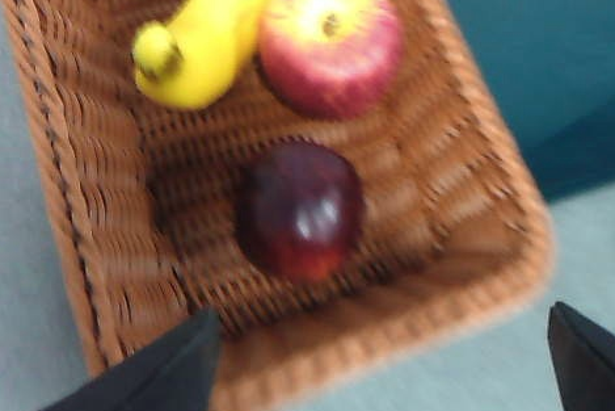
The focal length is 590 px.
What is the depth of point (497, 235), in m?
0.280
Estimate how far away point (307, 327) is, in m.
0.263
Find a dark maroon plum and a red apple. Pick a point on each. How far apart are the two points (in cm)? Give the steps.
Dark maroon plum: pixel (302, 205), depth ≈ 24.2 cm
Red apple: pixel (331, 33), depth ≈ 27.5 cm
Offset in the image plane ≈ 7.8 cm
Depth offset = 27.5 − 24.2 = 3.3 cm
Distance = √(offset in the image plane² + depth offset²) = √(7.8² + 3.3²) = 8.5 cm
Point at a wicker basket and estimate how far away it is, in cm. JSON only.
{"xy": [138, 175], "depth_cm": 28.7}
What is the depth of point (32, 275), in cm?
27.9
